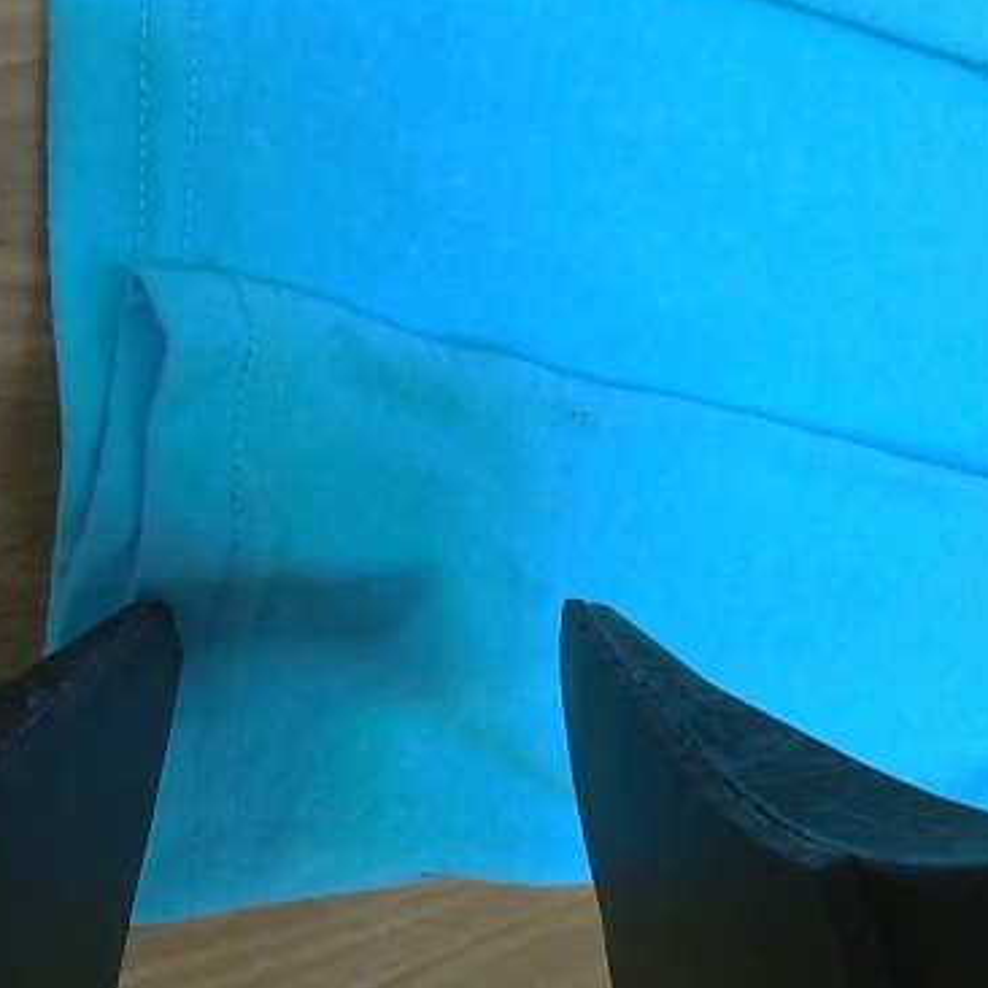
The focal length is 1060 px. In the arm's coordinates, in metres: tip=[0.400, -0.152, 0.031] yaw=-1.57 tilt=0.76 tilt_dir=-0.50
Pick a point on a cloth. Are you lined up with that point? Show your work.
Cloth: at (859, 155)
Where the gripper would land if lowered straight down: (332, 593)
Gap right in the picture ≈ 0.099 m
Gap up in the picture ≈ 0.067 m
Picture right, in the arm's axes = (cos(yaw), sin(yaw)) = (cos(-1.57), sin(-1.57)) = (0.001, -1.000)
Picture up, in the arm's axes = (-sin(yaw), cos(yaw)) = (1.000, 0.001)
Move = gap right × picture right + gap up × picture up = 0.099 × (0.001, -1.000) + 0.067 × (1.000, 0.001) = (0.067, -0.099) m
Target = tip + move = (0.400, -0.152) + (0.067, -0.099) = (0.467, -0.251) m
Distance to move = √(0.067² + (-0.099)²) = 0.120 m
Lined up (within 0.02 m)? 0.120 ≥ 0.02, so no
